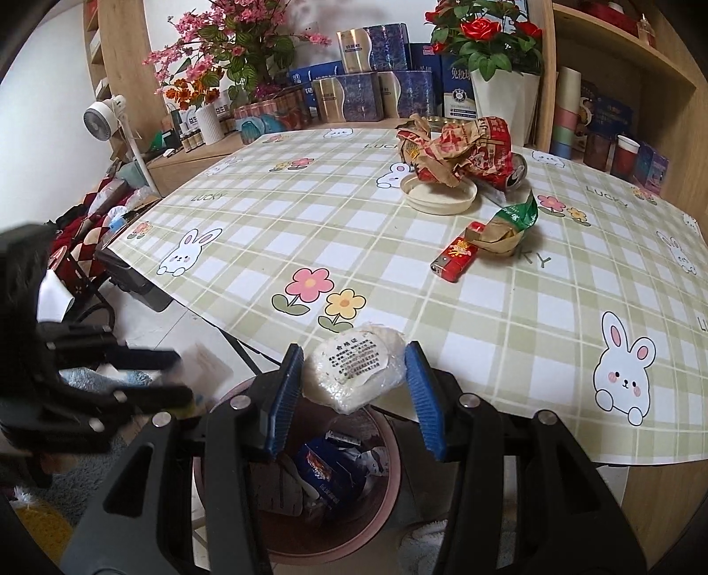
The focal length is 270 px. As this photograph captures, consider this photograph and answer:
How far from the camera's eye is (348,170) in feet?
1.296

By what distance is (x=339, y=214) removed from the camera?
0.995 feet

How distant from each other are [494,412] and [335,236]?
0.231 m

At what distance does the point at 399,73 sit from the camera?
629 mm

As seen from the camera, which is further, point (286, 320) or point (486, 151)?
point (486, 151)

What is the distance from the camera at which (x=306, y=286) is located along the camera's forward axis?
23.0cm

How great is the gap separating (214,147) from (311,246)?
1.044 m

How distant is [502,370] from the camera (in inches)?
5.98

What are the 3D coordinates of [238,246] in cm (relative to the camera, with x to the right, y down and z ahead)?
(-13.3, -4.2, 29.0)

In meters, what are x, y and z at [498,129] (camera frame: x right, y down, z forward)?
(0.161, -0.173, 0.240)

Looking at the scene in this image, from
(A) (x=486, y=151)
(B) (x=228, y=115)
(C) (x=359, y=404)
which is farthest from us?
(B) (x=228, y=115)

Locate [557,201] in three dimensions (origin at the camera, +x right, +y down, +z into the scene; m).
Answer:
(0.276, -0.112, 0.282)

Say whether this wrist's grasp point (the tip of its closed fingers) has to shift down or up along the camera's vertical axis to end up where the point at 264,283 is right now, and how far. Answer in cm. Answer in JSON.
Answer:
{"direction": "up", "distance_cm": 3.7}

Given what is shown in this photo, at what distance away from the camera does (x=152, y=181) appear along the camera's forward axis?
1311 millimetres

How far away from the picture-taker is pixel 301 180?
393 mm

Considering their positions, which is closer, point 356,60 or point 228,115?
point 356,60

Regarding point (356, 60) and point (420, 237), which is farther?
point (356, 60)

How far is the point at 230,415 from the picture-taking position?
2.72 inches

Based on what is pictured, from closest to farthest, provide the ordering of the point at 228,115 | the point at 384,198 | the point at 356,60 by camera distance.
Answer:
the point at 384,198, the point at 356,60, the point at 228,115

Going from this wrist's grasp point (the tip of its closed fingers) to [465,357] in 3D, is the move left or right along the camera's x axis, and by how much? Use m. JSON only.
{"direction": "right", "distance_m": 0.071}

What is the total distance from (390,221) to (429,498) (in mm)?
545

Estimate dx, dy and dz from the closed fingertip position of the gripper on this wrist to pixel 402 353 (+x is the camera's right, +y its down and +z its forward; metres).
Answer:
(0.021, -0.005, -0.009)

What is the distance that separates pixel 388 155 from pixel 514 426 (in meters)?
0.440

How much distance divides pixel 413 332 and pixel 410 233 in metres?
0.115

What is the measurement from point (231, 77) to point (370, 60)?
2.141 ft

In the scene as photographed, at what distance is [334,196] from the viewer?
337mm

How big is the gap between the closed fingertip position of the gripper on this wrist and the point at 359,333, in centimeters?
1.4
